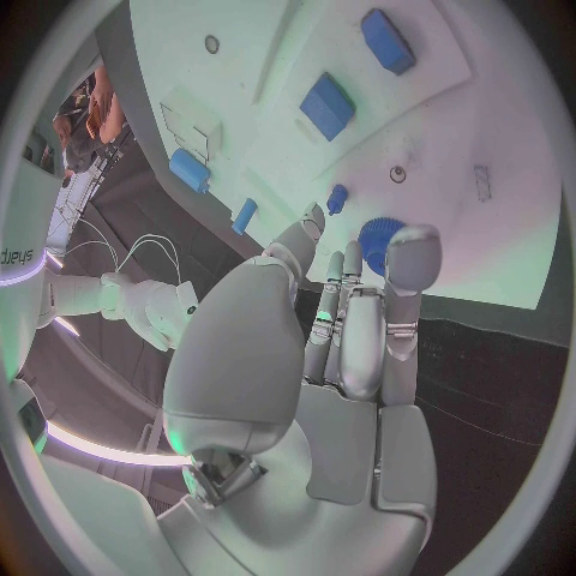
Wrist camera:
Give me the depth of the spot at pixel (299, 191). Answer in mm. 148
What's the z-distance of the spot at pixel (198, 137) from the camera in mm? 122
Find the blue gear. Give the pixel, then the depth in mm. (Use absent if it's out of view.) (379, 240), 113mm
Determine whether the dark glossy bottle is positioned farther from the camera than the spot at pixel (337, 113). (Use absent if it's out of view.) absent
